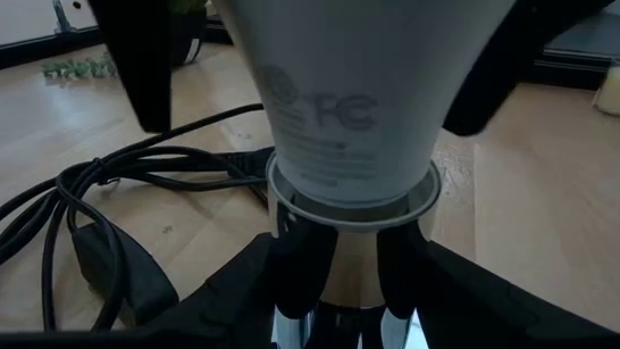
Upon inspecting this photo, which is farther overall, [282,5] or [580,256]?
[580,256]

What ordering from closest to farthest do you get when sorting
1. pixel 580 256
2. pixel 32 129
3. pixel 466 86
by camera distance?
pixel 466 86 < pixel 580 256 < pixel 32 129

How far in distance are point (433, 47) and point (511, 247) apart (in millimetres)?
165

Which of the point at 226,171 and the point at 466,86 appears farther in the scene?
the point at 226,171

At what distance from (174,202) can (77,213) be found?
4.7 centimetres

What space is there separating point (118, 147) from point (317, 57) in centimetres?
24.4

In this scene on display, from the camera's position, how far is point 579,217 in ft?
0.665

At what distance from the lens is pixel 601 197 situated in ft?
0.720

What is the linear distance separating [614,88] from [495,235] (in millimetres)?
247

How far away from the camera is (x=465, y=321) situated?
2.83 inches

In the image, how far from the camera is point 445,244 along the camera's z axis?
0.595ft

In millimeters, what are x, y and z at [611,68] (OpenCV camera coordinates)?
(275, -96, 336)

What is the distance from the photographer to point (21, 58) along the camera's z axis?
40.9cm

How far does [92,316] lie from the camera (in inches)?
5.55

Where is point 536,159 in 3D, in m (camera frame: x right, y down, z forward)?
(0.160, -0.010, 0.258)

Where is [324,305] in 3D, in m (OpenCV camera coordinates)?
(0.003, 0.032, 0.088)

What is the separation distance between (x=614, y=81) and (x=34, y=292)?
17.46 inches

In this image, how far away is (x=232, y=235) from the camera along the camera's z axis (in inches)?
7.18

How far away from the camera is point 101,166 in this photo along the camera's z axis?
0.198m

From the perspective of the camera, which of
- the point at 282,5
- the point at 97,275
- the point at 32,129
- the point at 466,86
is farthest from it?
the point at 32,129

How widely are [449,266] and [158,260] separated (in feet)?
0.439

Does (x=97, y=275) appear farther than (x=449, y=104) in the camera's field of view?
Yes

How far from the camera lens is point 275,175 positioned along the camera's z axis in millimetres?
81
